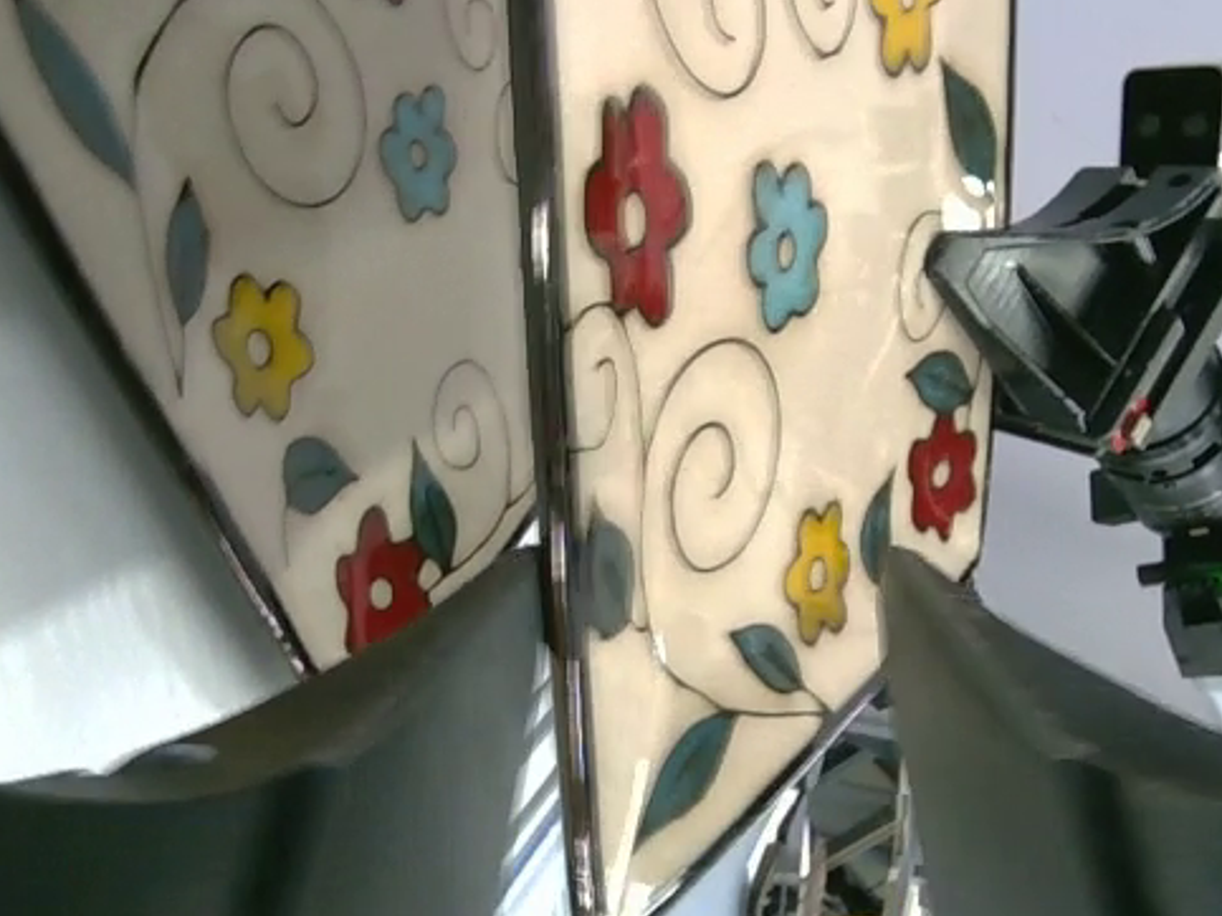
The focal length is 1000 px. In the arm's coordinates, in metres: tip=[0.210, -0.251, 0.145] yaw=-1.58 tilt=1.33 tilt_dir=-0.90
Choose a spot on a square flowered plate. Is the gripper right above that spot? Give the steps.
Square flowered plate: pixel (762, 79)
Going straight down, the gripper lands at: (582, 555)
Offset right in the picture ≈ 0.060 m
Offset up in the picture ≈ 0.078 m
Picture right, in the arm's axes = (cos(yaw), sin(yaw)) = (cos(-1.58), sin(-1.58)) = (-0.009, -1.000)
Picture up, in the arm's axes = (-sin(yaw), cos(yaw)) = (1.000, -0.009)
Move = offset right × picture right + offset up × picture up = 0.060 × (-0.009, -1.000) + 0.078 × (1.000, -0.009) = (0.077, -0.061) m
New position = tip + move = (0.210, -0.251) + (0.077, -0.061) = (0.287, -0.312) m
Length of the move = √(0.077² + (-0.061)²) = 0.098 m
Lined up (within 0.02 m)? 0.098 ≥ 0.02, so no
